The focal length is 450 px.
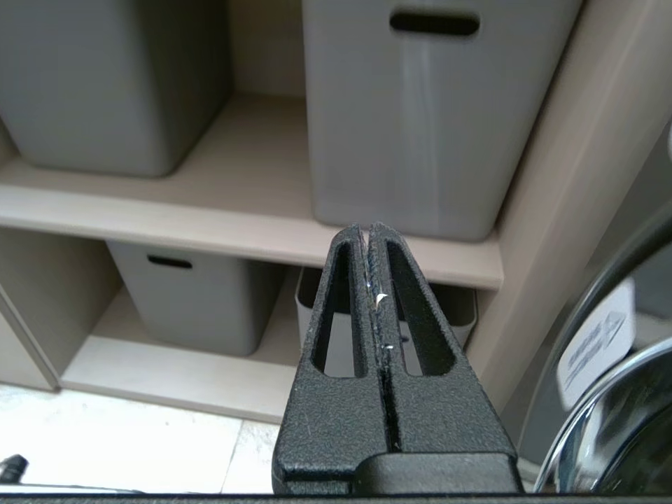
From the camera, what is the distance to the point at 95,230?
1.902 feet

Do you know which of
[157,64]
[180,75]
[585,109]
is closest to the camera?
[585,109]

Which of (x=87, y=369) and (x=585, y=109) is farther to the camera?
(x=87, y=369)

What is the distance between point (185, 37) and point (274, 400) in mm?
630

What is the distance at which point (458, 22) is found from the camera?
0.407 m

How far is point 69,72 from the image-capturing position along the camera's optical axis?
542 mm

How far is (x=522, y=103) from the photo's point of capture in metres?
0.442

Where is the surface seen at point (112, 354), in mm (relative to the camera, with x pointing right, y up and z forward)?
(-451, -207, 895)

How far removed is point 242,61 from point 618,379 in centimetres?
80.2

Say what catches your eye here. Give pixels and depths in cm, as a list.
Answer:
- grey tubs [431,104]: 45.4 cm

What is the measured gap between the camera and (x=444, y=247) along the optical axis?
576 millimetres

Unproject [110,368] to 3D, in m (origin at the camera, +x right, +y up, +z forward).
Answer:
(-0.446, -0.230, 0.874)

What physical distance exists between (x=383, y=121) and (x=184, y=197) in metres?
0.312

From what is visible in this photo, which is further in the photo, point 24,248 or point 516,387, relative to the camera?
point 24,248

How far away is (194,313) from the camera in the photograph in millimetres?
829

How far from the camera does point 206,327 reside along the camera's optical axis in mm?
858

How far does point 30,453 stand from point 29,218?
0.468m

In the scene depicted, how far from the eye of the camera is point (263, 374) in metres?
0.881
